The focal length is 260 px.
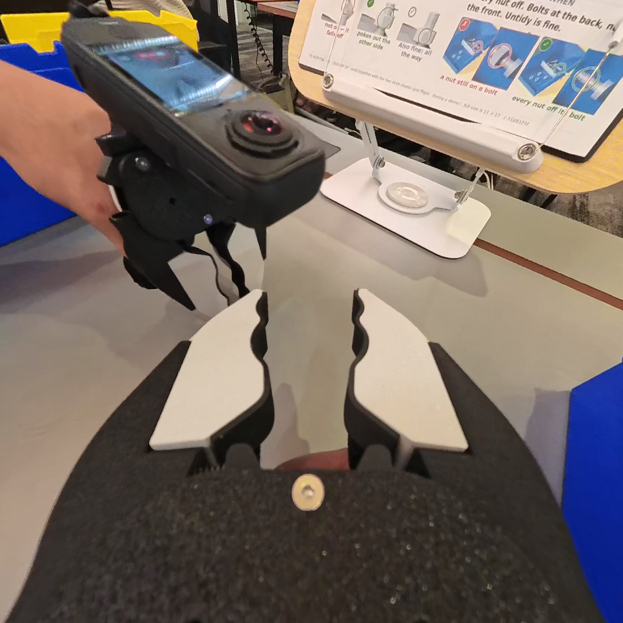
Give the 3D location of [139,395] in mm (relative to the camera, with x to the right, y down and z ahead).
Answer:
(-47, 23, 72)

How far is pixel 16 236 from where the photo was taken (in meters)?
0.270

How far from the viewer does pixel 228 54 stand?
1.128 metres

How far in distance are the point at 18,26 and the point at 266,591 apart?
2.468 feet

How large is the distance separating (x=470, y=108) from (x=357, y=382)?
276 mm

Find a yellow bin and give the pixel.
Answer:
(33, 30)

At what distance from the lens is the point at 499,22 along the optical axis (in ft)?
0.675

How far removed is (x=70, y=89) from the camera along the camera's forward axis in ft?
0.463

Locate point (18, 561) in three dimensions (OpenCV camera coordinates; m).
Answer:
(-0.158, 0.135, 0.141)

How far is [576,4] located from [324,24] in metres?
0.203

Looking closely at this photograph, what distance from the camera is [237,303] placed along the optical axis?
0.364 ft

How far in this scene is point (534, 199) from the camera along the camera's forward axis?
194.0 centimetres

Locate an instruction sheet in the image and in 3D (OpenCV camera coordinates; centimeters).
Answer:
(472, 50), at (13.4, -21.7, 21.7)

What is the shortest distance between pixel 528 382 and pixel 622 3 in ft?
0.917

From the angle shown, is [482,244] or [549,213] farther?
[549,213]

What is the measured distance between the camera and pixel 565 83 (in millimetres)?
198

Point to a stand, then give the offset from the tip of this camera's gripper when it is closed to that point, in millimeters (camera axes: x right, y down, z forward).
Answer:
[404,209], offset (132, -134, 224)

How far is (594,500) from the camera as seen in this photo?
158 millimetres

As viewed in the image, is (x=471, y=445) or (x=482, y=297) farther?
(x=482, y=297)

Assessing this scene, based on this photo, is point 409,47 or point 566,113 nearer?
point 566,113
